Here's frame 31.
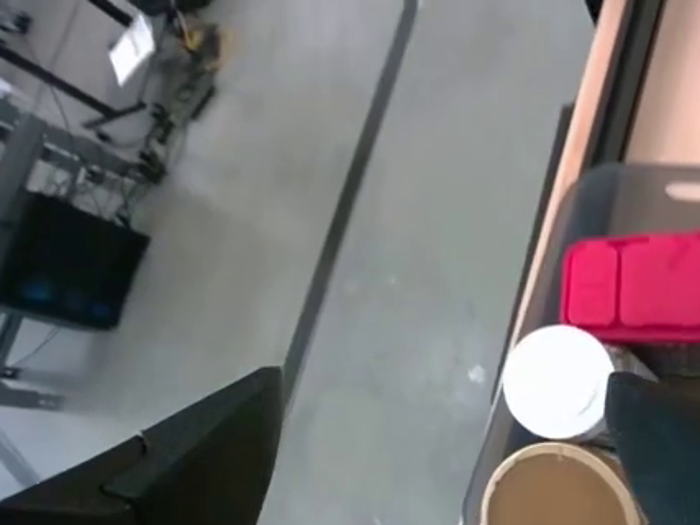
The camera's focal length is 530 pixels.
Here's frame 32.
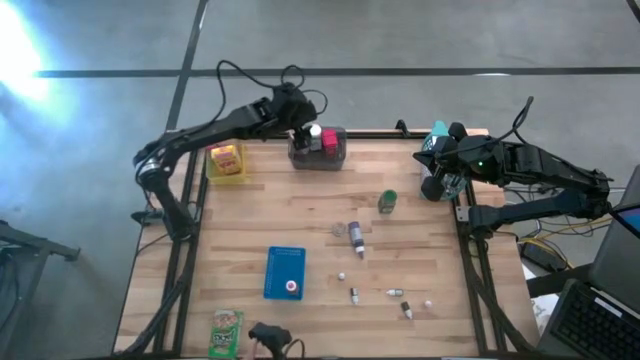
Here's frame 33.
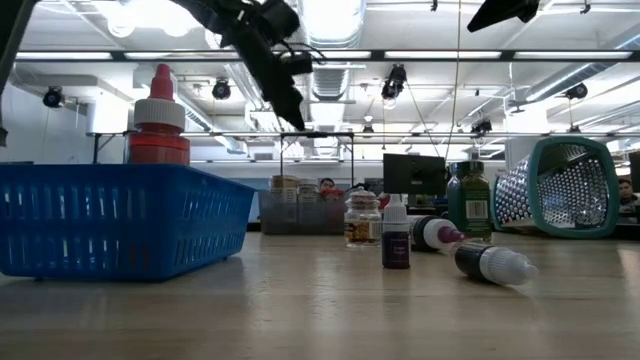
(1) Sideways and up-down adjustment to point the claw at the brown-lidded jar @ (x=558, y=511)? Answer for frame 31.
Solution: right 5 cm / down 8 cm
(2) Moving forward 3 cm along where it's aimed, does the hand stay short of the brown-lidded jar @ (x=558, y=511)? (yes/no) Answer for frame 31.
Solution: yes
